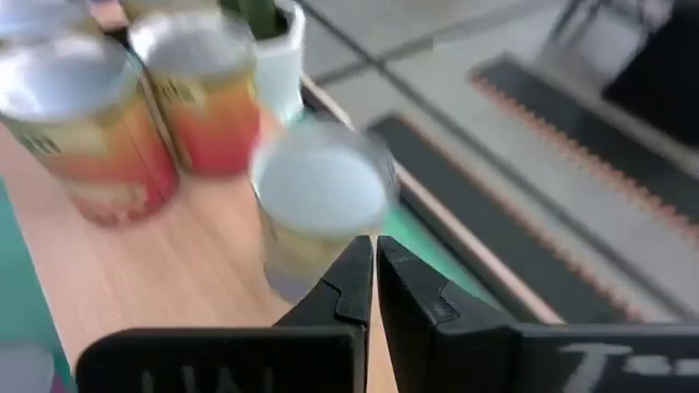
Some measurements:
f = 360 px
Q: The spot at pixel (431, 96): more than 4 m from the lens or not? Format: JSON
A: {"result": false}
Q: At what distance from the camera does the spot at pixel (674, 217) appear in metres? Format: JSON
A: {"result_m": 1.63}
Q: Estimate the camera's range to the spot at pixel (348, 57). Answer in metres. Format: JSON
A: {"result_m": 2.09}
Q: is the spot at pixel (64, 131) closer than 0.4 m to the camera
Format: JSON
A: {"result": true}
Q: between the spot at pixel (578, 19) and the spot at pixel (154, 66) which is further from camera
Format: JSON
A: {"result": "spot at pixel (578, 19)"}
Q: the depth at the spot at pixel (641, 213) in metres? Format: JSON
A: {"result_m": 1.63}
